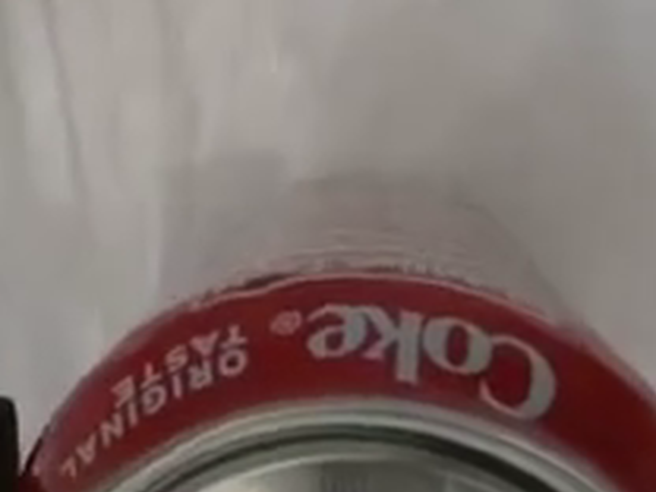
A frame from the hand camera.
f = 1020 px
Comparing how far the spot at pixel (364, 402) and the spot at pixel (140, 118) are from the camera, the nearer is the spot at pixel (364, 402).
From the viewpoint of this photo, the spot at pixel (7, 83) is 186 millimetres away.
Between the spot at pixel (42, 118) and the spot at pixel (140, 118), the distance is 19 millimetres.
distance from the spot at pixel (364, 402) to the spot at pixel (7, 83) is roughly 132 millimetres
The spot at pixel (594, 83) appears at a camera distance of 179 millimetres.
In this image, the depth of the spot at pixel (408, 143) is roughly 182 millimetres.
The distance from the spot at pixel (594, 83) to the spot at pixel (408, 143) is 33 millimetres.
